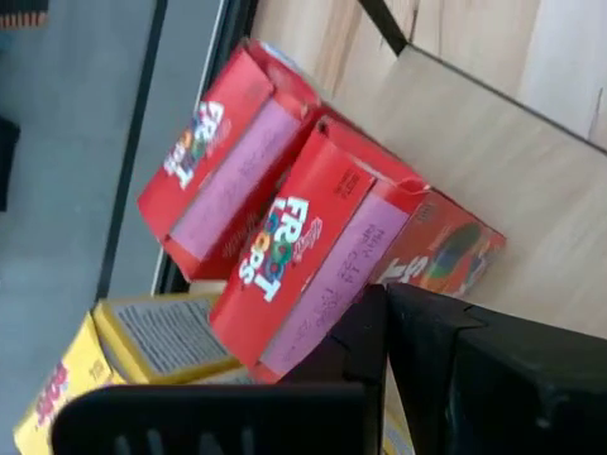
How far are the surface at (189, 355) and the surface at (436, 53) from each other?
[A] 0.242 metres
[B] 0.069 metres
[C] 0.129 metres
[A]

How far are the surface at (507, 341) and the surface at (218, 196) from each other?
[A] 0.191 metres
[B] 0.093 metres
[B]

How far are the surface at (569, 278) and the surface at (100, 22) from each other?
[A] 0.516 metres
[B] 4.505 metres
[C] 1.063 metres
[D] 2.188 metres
[D]

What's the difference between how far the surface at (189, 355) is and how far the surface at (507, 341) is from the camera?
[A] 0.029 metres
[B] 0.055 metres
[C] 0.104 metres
[C]

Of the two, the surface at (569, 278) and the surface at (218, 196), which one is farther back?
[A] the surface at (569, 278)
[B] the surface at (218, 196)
[A]

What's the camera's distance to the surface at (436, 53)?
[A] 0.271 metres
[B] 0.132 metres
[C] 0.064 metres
[A]

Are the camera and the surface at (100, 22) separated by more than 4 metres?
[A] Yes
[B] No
[B]

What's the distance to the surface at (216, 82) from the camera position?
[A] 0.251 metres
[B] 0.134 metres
[B]

